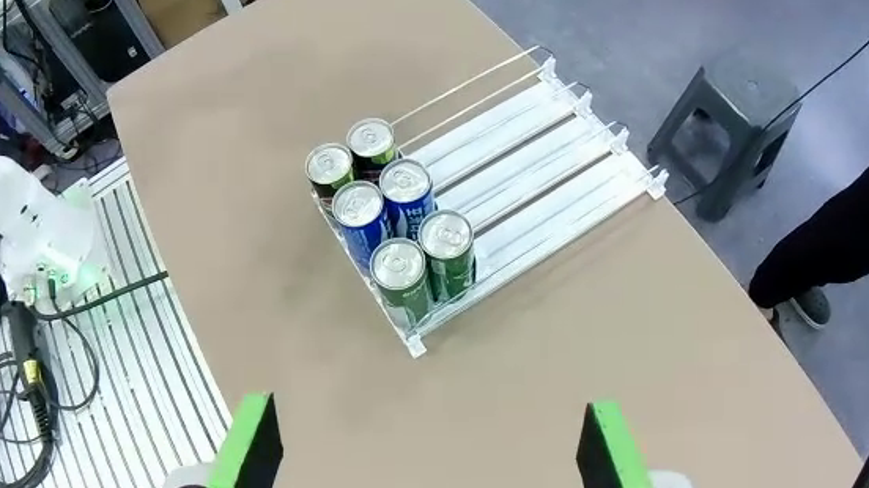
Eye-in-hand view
the green can near (x=446, y=232) grip opening: 4.2 centimeters
